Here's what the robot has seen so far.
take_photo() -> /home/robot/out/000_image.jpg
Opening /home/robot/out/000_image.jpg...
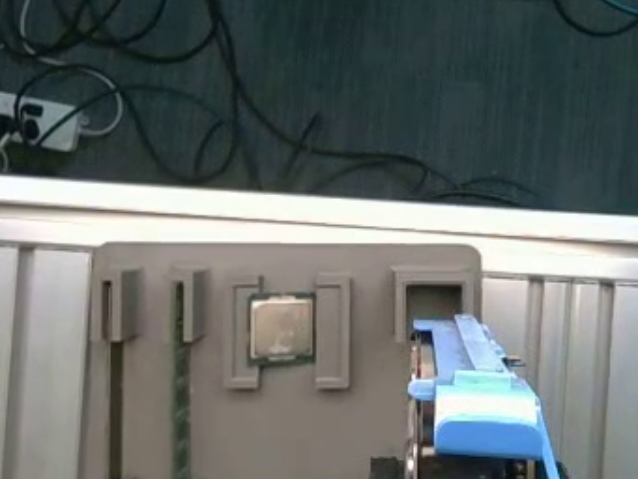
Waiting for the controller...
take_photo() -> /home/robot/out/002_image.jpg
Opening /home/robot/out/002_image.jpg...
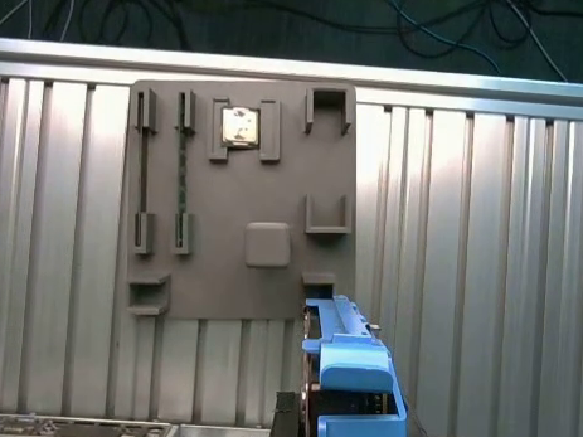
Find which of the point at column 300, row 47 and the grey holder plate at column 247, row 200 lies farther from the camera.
I'd go with the point at column 300, row 47.
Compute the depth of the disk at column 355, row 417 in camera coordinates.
0.111 m, roughly.
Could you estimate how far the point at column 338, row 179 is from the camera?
Somewhere near 0.462 m.
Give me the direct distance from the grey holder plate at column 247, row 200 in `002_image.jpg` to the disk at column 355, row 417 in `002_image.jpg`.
My estimate is 0.357 m.
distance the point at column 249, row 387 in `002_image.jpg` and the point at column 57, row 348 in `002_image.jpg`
It comes to 0.181 m.
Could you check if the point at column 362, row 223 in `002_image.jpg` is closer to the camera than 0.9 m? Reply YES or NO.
YES
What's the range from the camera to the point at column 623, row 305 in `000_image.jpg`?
About 0.396 m from the camera.
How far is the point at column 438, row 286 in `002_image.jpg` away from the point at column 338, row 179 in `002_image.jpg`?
About 0.139 m, straight-line.
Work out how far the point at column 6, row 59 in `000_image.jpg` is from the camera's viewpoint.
I'd say 1.316 m.
